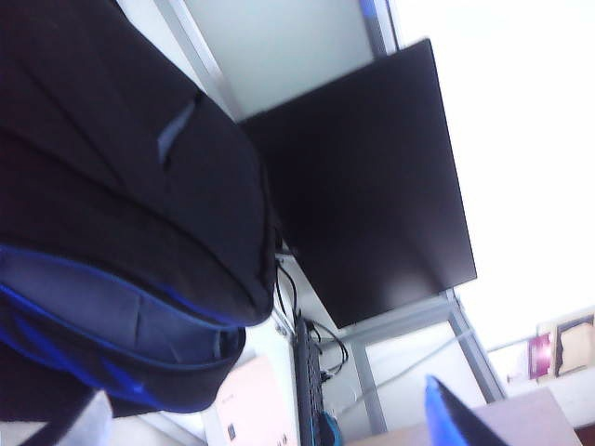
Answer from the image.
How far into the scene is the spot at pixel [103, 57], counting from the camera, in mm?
310 millimeters, roughly.

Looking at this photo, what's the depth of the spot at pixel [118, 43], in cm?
It's 33.5 centimeters away.

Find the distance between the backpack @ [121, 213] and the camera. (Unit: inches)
Approximately 9.4 inches.

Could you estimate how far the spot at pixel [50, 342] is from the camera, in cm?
I'd estimate 24.7 centimeters.

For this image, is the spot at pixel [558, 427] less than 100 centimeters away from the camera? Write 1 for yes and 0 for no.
1

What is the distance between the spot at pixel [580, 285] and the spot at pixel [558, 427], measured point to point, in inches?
20.4 inches or so.

